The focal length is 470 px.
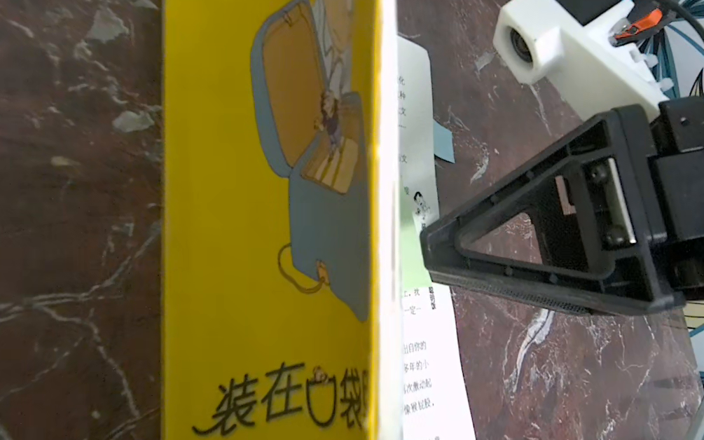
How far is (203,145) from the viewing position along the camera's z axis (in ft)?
0.529

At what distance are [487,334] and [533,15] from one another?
17.0 cm

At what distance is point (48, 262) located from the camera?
143 millimetres

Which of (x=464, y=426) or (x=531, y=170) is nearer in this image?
(x=531, y=170)

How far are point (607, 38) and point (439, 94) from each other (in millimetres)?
113

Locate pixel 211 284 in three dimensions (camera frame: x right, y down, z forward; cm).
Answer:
(-4.4, 1.9, 15.3)

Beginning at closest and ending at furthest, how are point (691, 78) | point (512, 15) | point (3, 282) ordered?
point (3, 282)
point (512, 15)
point (691, 78)

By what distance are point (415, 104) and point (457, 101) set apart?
6.2 cm

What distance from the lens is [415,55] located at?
0.272 metres

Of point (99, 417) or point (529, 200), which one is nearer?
point (99, 417)

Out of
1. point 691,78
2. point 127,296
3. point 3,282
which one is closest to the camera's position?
point 3,282

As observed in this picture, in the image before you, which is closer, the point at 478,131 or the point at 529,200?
the point at 529,200

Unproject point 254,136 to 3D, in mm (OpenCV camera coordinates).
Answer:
(-30, -24, 147)

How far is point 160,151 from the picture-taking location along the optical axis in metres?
0.170

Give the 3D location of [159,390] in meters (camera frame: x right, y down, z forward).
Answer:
(-0.061, 0.051, 0.157)

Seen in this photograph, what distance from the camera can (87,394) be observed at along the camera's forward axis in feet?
0.473

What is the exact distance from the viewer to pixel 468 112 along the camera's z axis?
31.4 centimetres

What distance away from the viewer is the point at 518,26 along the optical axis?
0.203m

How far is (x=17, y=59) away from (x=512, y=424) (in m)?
0.289

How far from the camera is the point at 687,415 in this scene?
1.658 feet

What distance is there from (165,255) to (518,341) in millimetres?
230

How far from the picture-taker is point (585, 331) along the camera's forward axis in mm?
377

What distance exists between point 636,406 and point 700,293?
0.327 metres
